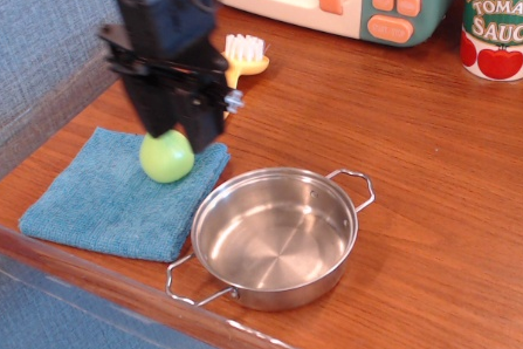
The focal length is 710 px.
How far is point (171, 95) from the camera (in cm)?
45.8
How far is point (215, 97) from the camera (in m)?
0.405
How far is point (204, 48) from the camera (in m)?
0.405
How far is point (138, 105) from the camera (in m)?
0.443
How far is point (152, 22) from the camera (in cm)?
38.5
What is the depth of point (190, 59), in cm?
39.8
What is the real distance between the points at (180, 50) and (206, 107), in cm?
3.5
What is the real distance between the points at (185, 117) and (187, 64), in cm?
3.7
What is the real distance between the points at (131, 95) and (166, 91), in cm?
2.3
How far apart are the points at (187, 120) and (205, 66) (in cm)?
4.2
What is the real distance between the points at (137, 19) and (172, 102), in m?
0.079
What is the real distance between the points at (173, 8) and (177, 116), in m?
0.092
